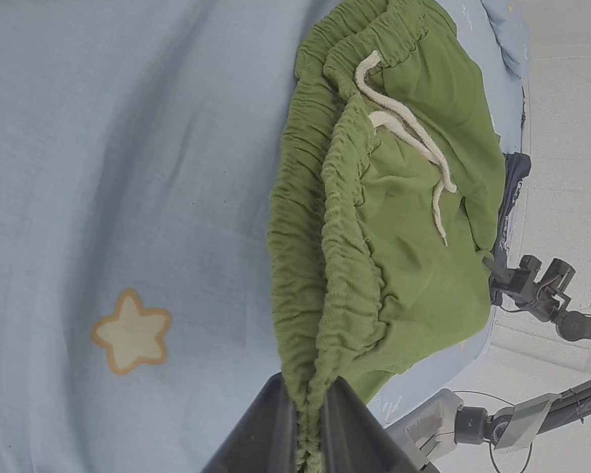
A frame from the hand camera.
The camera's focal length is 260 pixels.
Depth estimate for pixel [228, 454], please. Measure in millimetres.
50
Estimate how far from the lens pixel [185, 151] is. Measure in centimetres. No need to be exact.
10
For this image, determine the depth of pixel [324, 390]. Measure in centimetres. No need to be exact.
7
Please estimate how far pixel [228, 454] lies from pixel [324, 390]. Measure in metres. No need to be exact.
0.03
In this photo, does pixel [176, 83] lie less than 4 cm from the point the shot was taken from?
No
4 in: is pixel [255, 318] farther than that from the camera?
Yes
